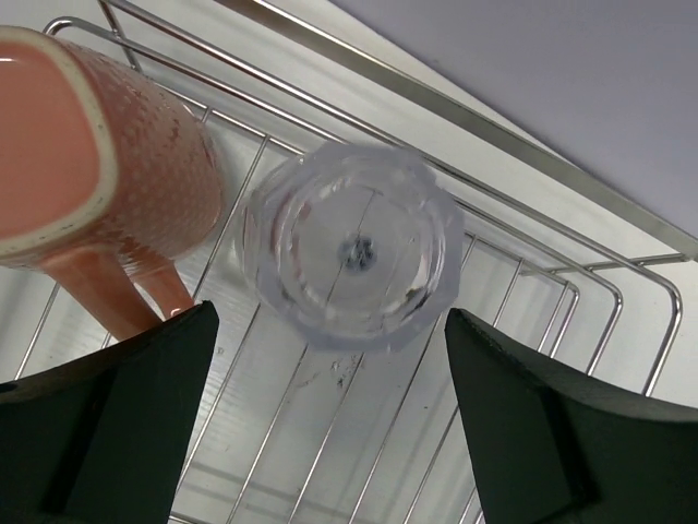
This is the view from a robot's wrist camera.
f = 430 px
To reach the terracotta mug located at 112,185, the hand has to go left.
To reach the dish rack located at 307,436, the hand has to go left.
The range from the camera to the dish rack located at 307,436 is 24.6 cm.
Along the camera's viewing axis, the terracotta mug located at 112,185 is 10.3 cm out.
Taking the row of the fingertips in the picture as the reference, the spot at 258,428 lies below it.
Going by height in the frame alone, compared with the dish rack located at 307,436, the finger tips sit higher.
